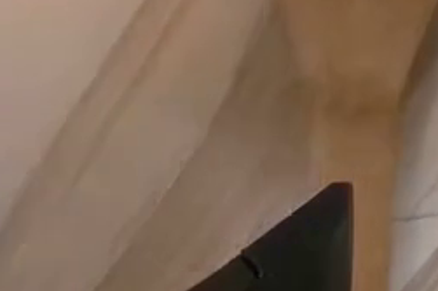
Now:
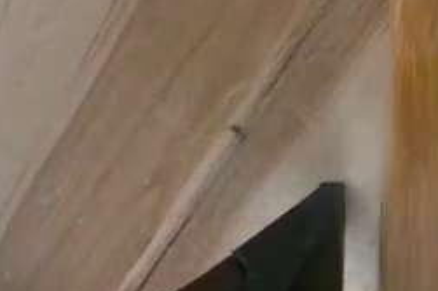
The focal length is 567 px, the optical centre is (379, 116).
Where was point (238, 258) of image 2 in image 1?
on the gripper
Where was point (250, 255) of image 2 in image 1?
on the gripper
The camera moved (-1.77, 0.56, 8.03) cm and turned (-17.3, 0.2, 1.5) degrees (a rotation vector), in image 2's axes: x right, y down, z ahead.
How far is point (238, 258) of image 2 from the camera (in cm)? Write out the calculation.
Same point in image 1: it moves with the camera, so can't triangulate
Depth by eye ≈ 7.3 cm
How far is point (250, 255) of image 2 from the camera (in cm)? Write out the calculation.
Same point in image 1: it moves with the camera, so can't triangulate
Depth by eye ≈ 7.4 cm
